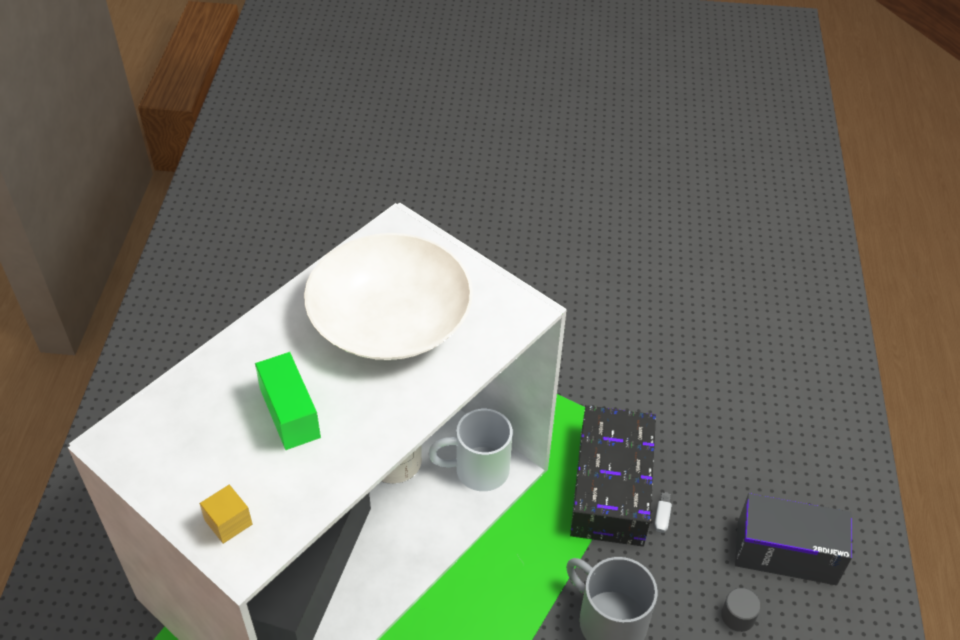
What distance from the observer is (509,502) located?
146.8 centimetres

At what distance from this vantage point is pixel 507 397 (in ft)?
4.773

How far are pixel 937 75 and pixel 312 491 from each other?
3.055m

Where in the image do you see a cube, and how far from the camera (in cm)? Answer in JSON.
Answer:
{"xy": [226, 513], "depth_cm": 104.6}

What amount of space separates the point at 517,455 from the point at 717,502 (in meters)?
0.272

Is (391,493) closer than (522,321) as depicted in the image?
No

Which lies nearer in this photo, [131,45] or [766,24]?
[766,24]

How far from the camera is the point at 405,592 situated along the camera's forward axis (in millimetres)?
1382

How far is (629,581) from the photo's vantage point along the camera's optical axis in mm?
1365

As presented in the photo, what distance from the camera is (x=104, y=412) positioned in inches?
61.51

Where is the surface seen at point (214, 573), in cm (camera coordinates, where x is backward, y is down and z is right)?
(-104.2, 23.5, -24.6)

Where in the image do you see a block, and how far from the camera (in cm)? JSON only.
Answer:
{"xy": [288, 400], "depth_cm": 111.5}

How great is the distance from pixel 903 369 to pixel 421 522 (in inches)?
67.81

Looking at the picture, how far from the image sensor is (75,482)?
1488 millimetres

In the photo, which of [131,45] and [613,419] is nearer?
[613,419]

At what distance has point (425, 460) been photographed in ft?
4.948

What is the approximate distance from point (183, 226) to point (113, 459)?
0.749 metres

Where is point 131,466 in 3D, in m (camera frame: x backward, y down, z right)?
(-1.117, 0.146, -0.346)

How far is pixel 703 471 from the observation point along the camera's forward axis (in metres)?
1.517
